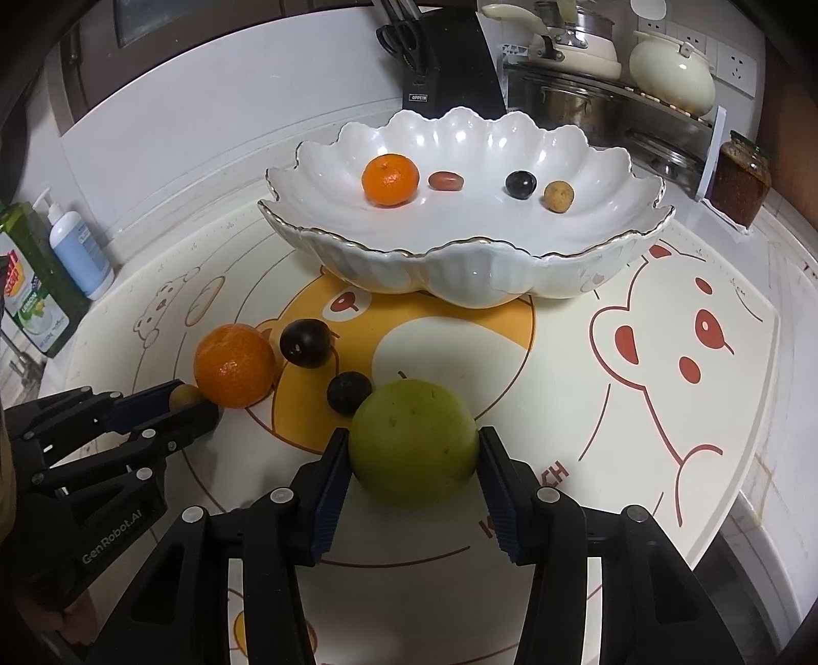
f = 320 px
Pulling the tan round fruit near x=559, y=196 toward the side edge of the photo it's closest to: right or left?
Right

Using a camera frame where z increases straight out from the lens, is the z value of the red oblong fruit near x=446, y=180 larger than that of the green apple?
Yes

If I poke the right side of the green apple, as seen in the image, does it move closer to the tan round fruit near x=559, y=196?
No

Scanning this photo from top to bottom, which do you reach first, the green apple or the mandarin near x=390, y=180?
The mandarin

